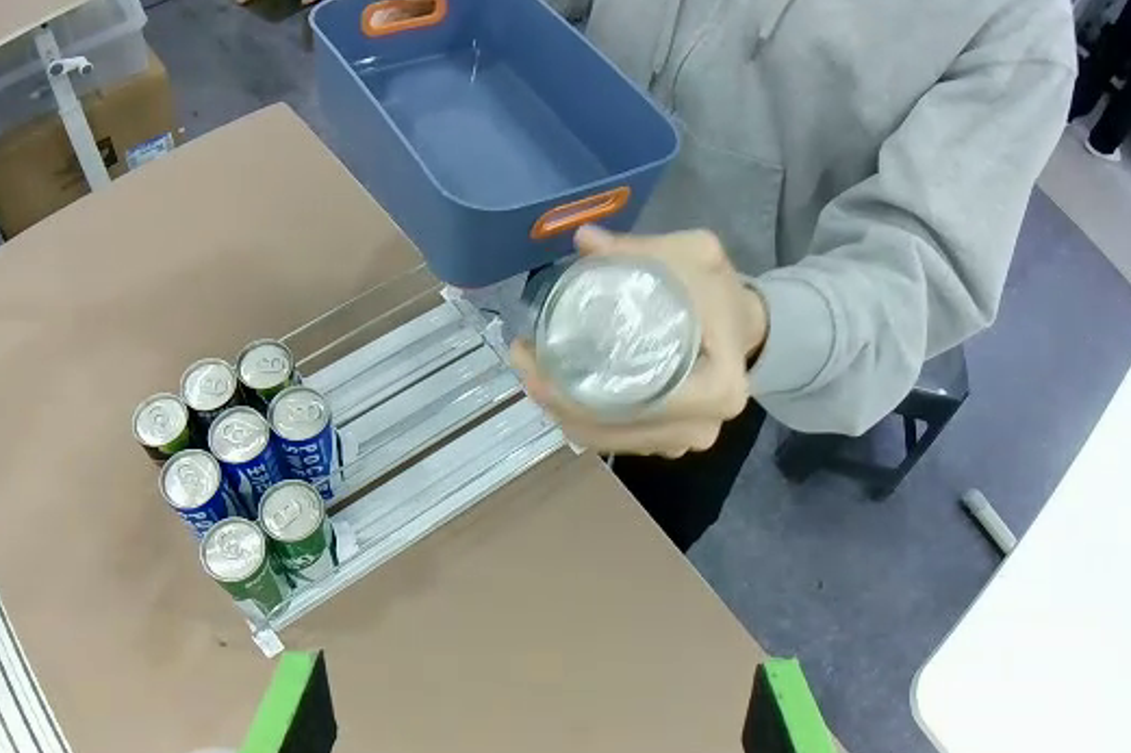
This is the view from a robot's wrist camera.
- Before I do anything, I need to know how wide the green can located at (x=294, y=515) is. A rough figure will do.
- around 2 inches
- Estimate how far from the lens the green can located at (x=294, y=515) is. A rough figure will do.
- around 23 inches
- Could you estimate how far the blue bin is from the camera? A rough figure will do.
- around 24 inches
- Length of the straight line joining the blue bin located at (x=480, y=118) and the green can located at (x=294, y=515)? A rough figure will do.
- around 14 inches
